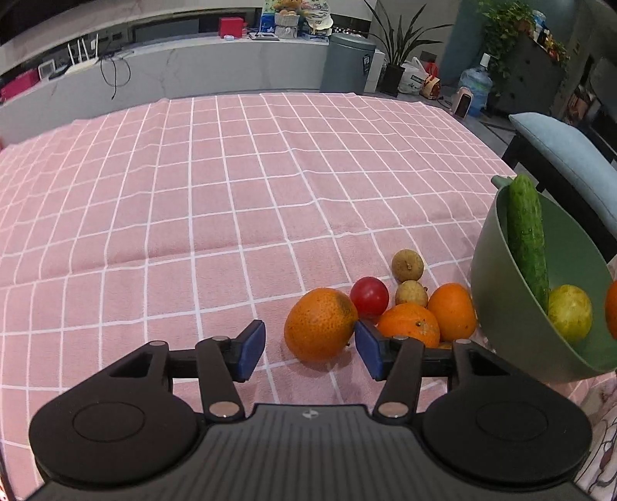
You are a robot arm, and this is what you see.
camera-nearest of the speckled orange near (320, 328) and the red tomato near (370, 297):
The speckled orange
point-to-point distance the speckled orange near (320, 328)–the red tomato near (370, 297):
2.1 inches
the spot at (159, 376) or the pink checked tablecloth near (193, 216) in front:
The spot at (159, 376)
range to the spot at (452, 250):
10.3 inches
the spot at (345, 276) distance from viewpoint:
8.7 inches
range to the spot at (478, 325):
8.2 inches
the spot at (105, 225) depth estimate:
8.4 inches
